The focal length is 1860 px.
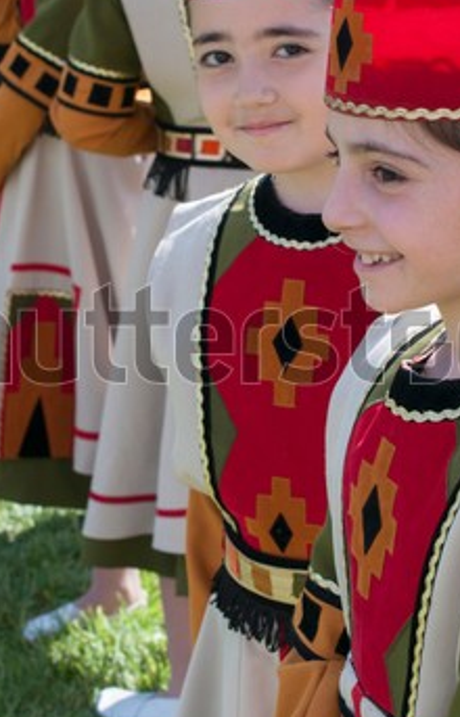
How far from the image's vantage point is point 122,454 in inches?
144

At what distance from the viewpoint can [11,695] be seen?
3.86m

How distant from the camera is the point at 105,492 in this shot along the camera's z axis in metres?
3.68

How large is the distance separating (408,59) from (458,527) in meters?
0.42

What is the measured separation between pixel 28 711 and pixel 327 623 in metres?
2.00

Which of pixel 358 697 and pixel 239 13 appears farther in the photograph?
pixel 239 13

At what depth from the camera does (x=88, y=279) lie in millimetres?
4044

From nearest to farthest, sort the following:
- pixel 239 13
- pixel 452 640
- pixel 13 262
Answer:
pixel 452 640
pixel 239 13
pixel 13 262

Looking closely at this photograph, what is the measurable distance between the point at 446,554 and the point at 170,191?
6.55ft

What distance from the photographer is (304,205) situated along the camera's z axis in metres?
2.41

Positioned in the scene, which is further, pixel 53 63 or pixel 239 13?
pixel 53 63

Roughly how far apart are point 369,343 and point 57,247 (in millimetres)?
2202

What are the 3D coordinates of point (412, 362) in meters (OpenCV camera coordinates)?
(0.18, 0.00, 1.83)

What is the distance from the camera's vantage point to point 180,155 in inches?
139

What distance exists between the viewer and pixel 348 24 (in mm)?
1725

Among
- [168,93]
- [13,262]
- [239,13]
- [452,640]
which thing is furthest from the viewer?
[13,262]

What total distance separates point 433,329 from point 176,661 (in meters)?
1.82

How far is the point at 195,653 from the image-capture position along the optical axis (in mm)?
2446

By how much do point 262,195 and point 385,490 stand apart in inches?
31.2

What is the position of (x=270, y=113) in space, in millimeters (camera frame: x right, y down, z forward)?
(50, -303, 2298)

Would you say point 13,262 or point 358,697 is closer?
point 358,697

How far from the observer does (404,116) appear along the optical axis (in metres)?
1.67

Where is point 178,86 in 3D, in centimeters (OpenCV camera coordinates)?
(-10, -51, 349)
